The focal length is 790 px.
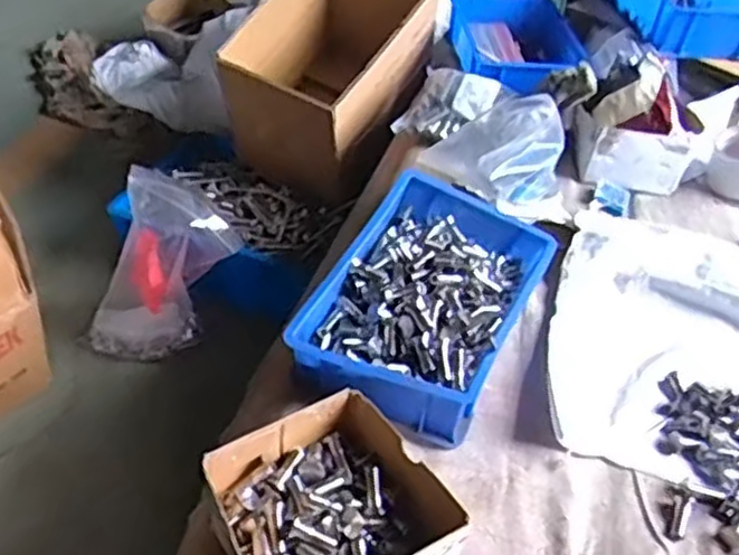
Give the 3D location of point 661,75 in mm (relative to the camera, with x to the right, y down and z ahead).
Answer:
(372, -257, 1002)

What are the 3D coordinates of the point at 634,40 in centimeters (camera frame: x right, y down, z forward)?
(38.0, -33.9, 112.8)

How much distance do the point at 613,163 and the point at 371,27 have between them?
0.517 meters

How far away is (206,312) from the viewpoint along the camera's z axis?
1.149m

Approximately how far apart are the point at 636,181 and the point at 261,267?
1.720ft

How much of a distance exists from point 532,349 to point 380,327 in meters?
0.174

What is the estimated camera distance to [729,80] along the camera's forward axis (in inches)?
44.30

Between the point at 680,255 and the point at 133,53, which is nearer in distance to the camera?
the point at 680,255

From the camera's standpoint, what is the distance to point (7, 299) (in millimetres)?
978

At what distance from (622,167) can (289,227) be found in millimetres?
488

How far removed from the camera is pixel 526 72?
1.090m

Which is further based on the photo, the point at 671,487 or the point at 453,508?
the point at 671,487

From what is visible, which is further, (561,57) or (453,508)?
(561,57)

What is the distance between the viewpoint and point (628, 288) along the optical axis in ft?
2.825

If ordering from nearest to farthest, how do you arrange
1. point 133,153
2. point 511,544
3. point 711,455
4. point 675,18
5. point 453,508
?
point 453,508, point 511,544, point 711,455, point 675,18, point 133,153

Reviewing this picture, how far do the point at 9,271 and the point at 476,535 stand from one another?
0.666 meters

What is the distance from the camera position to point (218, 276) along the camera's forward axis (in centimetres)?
114.1

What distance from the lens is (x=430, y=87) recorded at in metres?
1.093

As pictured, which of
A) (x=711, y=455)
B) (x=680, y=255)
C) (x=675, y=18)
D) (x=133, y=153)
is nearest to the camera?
(x=711, y=455)

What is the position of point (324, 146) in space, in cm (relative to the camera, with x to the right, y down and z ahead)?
(-6.4, -18.8, 113.2)

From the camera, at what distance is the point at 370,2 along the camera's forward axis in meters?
1.289

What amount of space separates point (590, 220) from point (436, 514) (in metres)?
0.486

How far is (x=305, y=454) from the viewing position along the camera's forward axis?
0.606 meters
